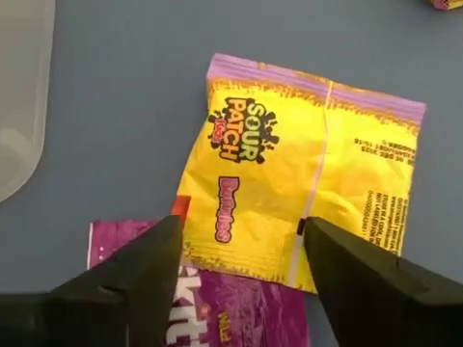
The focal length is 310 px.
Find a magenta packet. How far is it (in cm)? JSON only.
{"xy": [226, 308], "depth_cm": 10.0}
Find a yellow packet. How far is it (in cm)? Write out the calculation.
Location: (301, 169)
Endpoints: (189, 156), (408, 205)
Size in the image = sqrt((408 - 189)^2 + (205 - 156)^2) = 224 px
Real size: about 7.8 cm
Depth = focal length * real size / size in the image = 310 * 7.8 / 224 = 10.8 cm
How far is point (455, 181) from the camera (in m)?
0.118
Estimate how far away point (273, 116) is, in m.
0.109
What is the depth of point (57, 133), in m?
0.117
